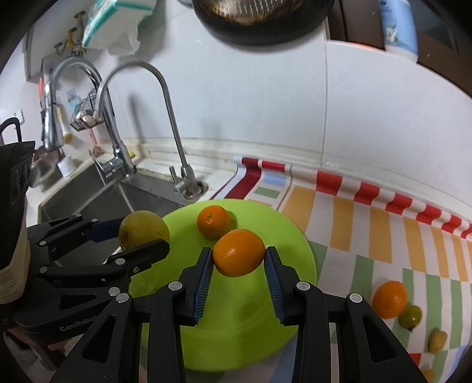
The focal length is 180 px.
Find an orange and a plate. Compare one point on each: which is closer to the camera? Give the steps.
Orange: pixel (239, 252), depth ≈ 10.6 cm
Plate: pixel (238, 331), depth ≈ 13.5 cm
Depths: 10.6 < 13.5
Answer: orange
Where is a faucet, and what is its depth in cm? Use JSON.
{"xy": [118, 165], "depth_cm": 42.4}
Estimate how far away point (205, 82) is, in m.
0.286
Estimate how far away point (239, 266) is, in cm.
10.5
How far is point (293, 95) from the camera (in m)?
0.234
